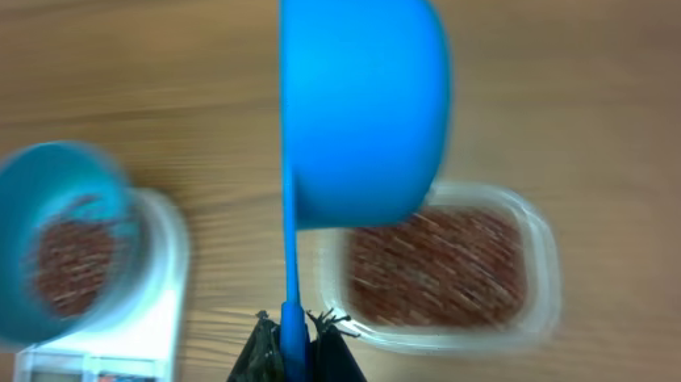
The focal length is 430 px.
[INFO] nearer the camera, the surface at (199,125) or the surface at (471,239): the surface at (471,239)
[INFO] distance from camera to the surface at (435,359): 37cm
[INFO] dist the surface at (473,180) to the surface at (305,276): 18cm
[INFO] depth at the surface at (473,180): 41cm
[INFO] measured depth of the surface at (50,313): 36cm
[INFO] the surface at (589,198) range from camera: 39cm
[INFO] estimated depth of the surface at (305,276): 40cm
